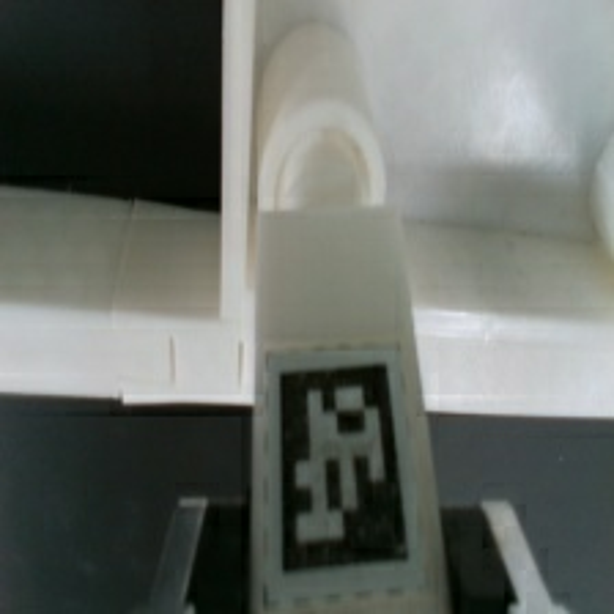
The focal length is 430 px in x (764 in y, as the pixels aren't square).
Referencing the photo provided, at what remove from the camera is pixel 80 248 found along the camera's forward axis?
13.5 centimetres

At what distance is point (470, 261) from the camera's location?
0.494 ft

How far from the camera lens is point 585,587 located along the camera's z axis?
0.294 metres

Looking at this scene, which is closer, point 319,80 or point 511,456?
point 319,80

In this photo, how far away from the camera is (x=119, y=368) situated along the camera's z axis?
0.134 m

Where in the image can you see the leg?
(330, 289)

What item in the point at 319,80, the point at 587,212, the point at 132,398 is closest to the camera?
the point at 319,80

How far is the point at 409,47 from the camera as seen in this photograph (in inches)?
5.20

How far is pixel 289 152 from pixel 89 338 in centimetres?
6.8

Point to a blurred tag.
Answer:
(335, 467)

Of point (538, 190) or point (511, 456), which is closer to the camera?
point (538, 190)

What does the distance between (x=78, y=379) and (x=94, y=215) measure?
3.1cm

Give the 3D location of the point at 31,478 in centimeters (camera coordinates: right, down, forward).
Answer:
(-12.6, 4.5, 19.5)

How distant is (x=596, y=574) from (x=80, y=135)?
0.330m

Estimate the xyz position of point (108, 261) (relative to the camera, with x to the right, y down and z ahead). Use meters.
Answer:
(-0.063, -0.007, 0.135)

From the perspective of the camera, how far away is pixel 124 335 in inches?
5.12

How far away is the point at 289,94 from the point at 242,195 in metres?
0.020

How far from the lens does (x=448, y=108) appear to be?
14.1cm

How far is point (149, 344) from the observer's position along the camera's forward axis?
132mm
